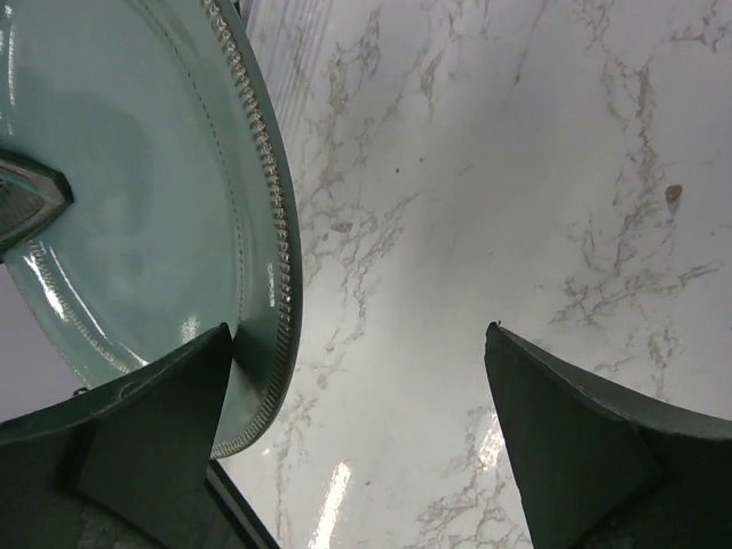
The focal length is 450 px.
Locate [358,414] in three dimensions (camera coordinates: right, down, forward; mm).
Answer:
(-4, 112, 359)

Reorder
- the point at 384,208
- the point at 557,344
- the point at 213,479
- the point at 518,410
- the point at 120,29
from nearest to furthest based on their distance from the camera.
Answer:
the point at 518,410
the point at 120,29
the point at 557,344
the point at 384,208
the point at 213,479

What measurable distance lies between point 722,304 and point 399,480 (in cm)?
23.0

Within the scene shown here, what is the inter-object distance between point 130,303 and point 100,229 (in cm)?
3.5

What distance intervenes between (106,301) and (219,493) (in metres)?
0.36

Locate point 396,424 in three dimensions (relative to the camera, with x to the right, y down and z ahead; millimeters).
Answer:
(24, 111, 332)

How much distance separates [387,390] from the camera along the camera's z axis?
34.0 centimetres

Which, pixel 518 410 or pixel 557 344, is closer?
pixel 518 410

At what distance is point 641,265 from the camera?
0.759ft

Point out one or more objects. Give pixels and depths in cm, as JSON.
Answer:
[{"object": "plate", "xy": [137, 170], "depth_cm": 16.4}]

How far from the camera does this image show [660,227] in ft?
0.74

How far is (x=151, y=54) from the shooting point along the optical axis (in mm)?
136

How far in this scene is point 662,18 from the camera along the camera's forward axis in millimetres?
233

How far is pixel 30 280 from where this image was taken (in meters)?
0.23

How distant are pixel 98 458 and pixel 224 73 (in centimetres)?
8.5

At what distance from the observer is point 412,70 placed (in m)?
0.35

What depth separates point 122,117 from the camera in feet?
0.52
